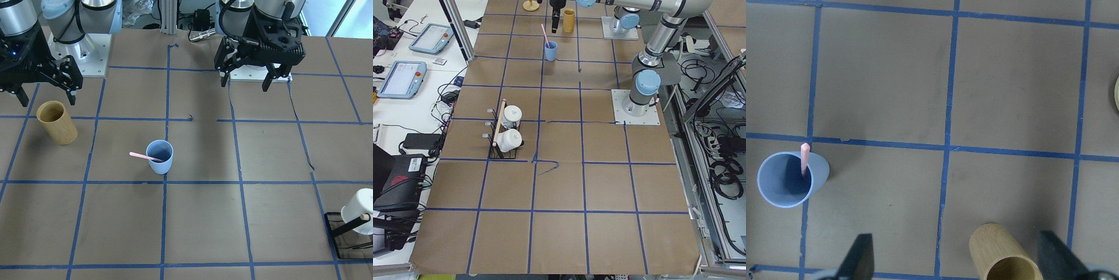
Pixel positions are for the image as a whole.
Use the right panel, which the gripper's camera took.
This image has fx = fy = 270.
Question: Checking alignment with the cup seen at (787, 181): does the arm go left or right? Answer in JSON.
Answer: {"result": "left"}

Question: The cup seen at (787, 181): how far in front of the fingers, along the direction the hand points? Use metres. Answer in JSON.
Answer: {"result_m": 0.276}

